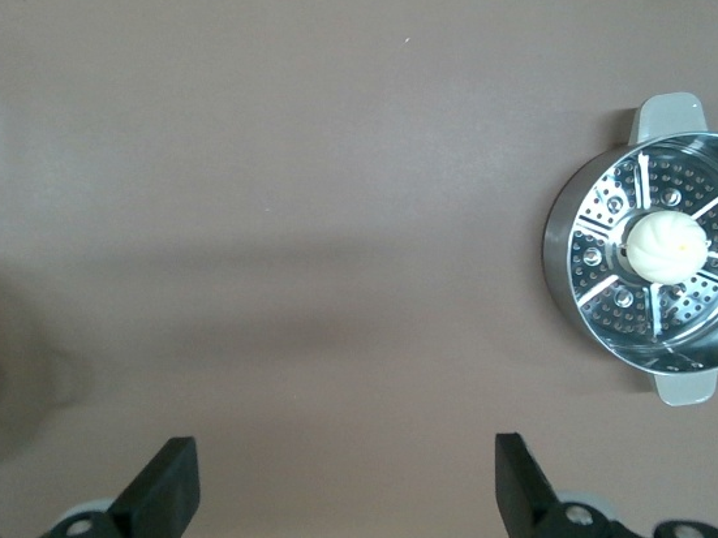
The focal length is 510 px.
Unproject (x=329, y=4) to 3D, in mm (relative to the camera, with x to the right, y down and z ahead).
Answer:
(-31, -276, 520)

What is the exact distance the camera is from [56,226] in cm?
57.3

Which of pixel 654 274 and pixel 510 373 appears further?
pixel 510 373

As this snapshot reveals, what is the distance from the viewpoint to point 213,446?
602mm

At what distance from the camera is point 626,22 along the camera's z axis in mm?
505

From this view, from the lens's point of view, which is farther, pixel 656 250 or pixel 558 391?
pixel 558 391

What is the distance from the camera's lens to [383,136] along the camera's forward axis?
1.762 ft

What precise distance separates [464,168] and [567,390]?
27.9cm

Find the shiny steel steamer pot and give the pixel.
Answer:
(575, 250)

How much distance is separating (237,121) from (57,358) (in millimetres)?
344

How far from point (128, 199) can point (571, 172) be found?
1.591 ft

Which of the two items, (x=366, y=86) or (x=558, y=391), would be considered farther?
(x=558, y=391)

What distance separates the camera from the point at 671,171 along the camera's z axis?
1.703 ft

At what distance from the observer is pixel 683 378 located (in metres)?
0.499

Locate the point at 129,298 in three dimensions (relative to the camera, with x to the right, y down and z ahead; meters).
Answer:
(-0.258, 0.034, 0.581)

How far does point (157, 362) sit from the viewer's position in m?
0.590

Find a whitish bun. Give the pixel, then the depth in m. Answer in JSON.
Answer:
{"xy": [666, 246], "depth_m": 0.499}

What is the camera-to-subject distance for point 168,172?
1.824 ft
